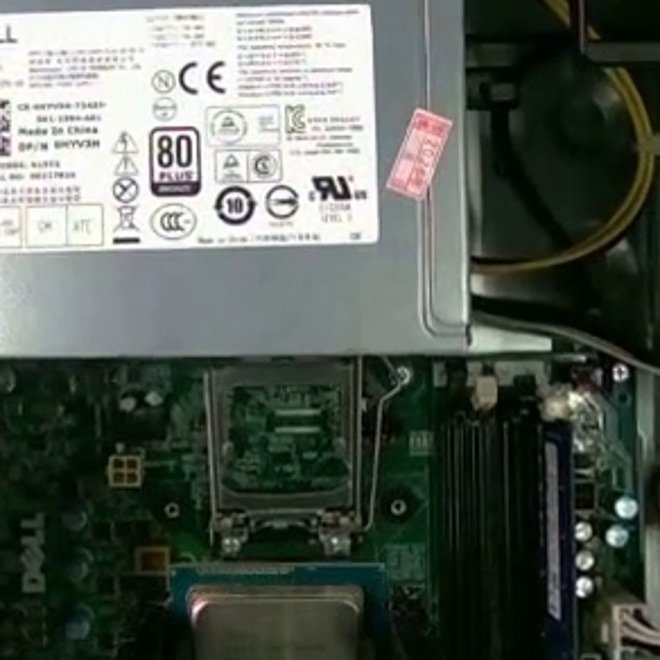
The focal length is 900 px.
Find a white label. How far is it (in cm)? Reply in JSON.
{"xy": [163, 127], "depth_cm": 15.8}
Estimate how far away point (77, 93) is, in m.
0.16
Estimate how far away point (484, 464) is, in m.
0.29
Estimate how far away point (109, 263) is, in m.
0.16
